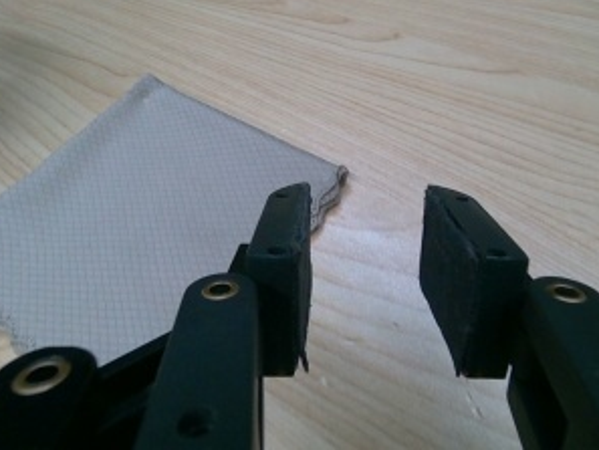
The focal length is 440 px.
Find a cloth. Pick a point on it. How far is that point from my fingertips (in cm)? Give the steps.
Where the fingertips would meet: at (366, 241), depth ≈ 11.2 cm
Cloth: at (79, 257), depth ≈ 17.9 cm
Forward = object depth - fingertip depth = 17.9 - 11.2 = 6.7 cm
Right of the fingertips ≈ -11.3 cm
Down from the fingertips ≈ 1.2 cm
Distance = sqrt(forward^2 + right^2 + down^2) = sqrt(6.7^2 + (-11.3)^2 + 1.2^2) = 13.2 cm
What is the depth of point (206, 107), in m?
0.220
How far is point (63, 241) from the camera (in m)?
0.186
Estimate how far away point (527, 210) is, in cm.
16.8
